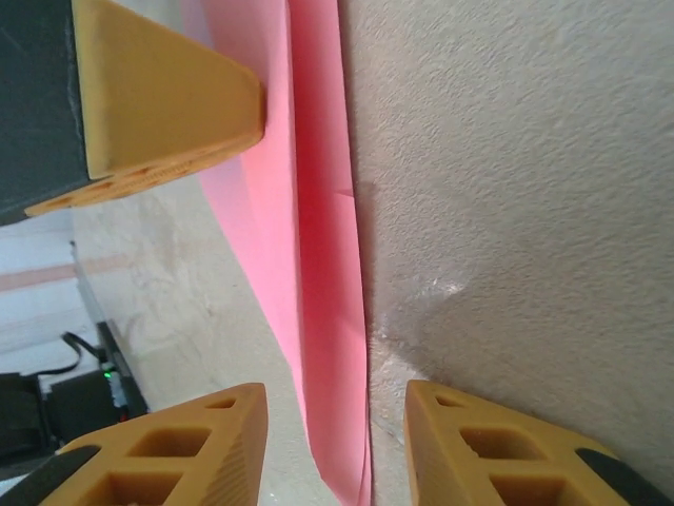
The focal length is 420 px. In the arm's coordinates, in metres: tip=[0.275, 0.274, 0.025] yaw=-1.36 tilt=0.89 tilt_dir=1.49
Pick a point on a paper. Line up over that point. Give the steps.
Paper: pixel (281, 202)
Going straight down, the gripper lands at: (388, 375)
Gap right in the image ≈ -0.036 m
Gap up in the image ≈ 0.040 m
Image right, in the arm's axes = (cos(yaw), sin(yaw)) = (cos(-1.36), sin(-1.36)) = (0.209, -0.978)
Image up, in the arm's axes = (-sin(yaw), cos(yaw)) = (0.978, 0.209)
Move = gap right * image right + gap up * image up = -0.036 * (0.209, -0.978) + 0.040 * (0.978, 0.209) = (0.032, 0.044) m
New position = tip + move = (0.275, 0.274) + (0.032, 0.044) = (0.307, 0.318) m
Length of the move = sqrt(0.032^2 + 0.044^2) = 0.054 m
Lined up before the move (within 0.02 m)? 0.054 >= 0.02, so no
